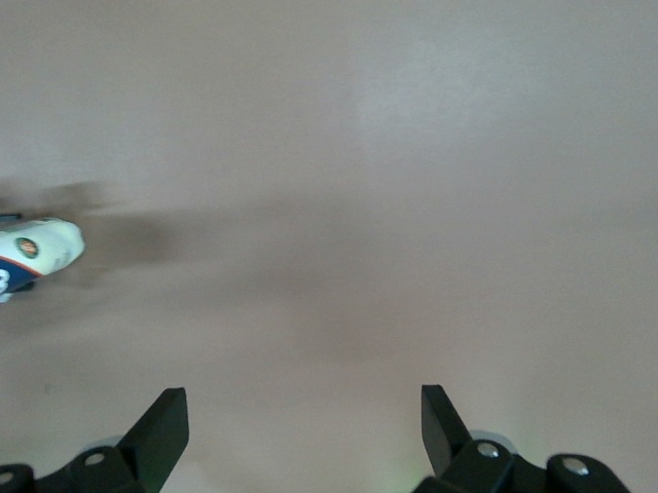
Say the depth of the spot at (583, 74). (in cm) Number only.
50.4
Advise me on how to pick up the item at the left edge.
Move the gripper left until the whole item is in view, then close the jaws gently around its body.
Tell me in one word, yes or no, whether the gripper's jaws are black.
Yes
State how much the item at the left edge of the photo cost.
Can't tell from the photo.
Give me the range from the camera to the can located at (36, 252). (in cm) Number only.
48.5
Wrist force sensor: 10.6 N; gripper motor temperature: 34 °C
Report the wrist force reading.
10.6 N
Given 30 cm, is the spot at (551, 435) nearer the camera than that? Write 1 for yes and 0 for no.
0
